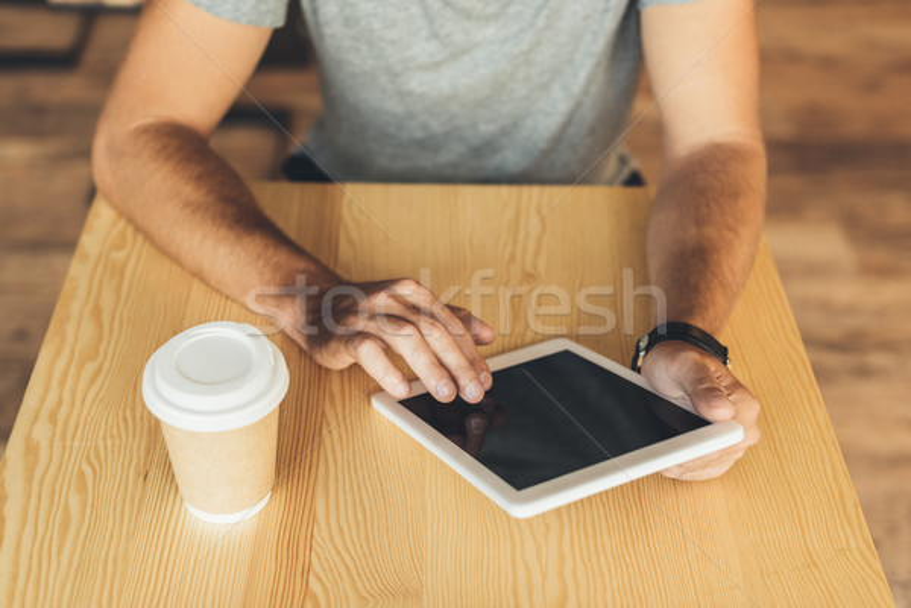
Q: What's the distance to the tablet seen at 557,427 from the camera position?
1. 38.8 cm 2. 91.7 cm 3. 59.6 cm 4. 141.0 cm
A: 2
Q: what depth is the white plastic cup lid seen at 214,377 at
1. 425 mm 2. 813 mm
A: 2
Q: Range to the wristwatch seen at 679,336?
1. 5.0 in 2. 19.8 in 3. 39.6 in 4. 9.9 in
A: 3
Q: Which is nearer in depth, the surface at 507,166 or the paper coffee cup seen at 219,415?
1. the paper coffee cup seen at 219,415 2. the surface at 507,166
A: 1
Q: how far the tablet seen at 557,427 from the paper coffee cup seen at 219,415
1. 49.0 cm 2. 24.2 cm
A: 2
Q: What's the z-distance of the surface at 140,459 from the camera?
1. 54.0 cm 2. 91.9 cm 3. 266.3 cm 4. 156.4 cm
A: 2
